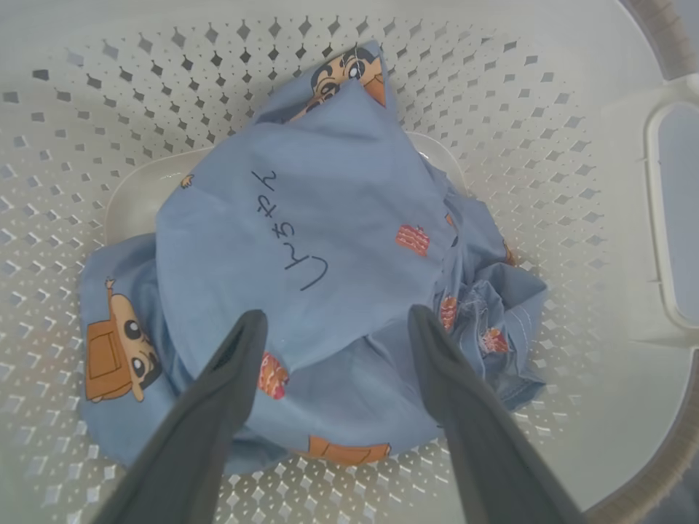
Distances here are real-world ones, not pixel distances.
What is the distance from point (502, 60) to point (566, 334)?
0.149m

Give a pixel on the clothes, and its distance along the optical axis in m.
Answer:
[320,292], 0.135 m

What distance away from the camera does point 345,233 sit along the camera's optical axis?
0.482 feet

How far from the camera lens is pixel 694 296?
0.488 feet

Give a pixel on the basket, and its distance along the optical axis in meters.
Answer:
[65, 132], 0.135 meters

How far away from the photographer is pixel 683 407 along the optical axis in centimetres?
14.6

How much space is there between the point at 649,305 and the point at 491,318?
6.9 centimetres

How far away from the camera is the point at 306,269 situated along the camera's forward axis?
0.135 m

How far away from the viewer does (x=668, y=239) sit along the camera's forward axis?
0.154 metres

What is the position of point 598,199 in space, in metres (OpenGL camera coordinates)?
(0.122, 0.031, -0.177)

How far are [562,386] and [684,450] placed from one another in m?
0.054

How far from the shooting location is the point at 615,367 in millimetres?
174

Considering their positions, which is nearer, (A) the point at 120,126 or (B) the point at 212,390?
(B) the point at 212,390

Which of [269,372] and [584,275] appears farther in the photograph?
[584,275]

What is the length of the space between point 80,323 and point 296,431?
103mm

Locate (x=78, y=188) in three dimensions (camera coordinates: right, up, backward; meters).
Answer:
(-0.118, 0.032, -0.154)

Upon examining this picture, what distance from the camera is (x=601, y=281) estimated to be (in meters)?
0.184

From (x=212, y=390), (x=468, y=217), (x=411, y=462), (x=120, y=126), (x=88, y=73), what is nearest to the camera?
(x=212, y=390)

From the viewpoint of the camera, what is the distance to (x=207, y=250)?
136mm
